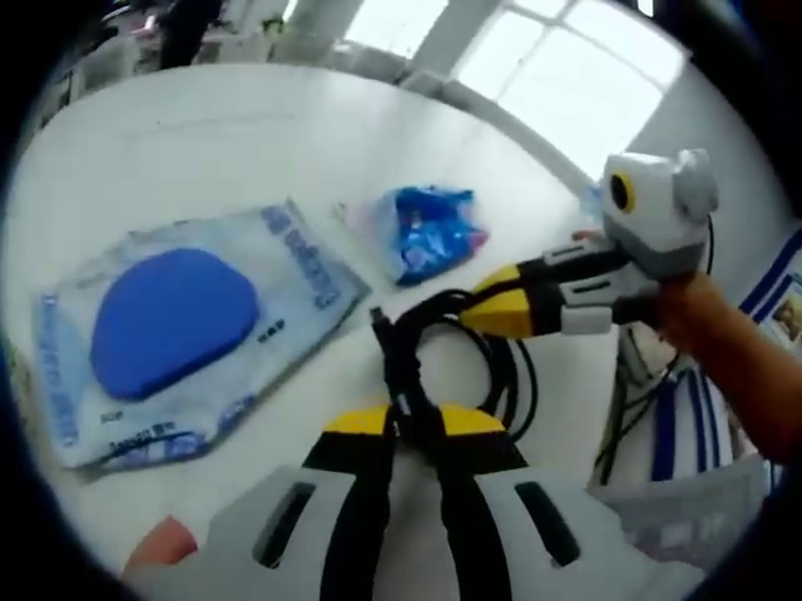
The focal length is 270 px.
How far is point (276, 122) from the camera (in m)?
0.27
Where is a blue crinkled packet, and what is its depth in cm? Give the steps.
Location: (434, 231)
Edges: (402, 188), (436, 276)
Span in pixels = sqrt((436 - 402)^2 + (276 - 188)^2) = 94 px
True span ≈ 7.4 cm
Depth = focal length * true span / span in pixels = 270 * 7.4 / 94 = 21.3 cm
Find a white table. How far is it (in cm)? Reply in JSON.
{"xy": [226, 138], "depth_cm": 20.7}
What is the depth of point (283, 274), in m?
0.14
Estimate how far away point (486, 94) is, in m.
1.93
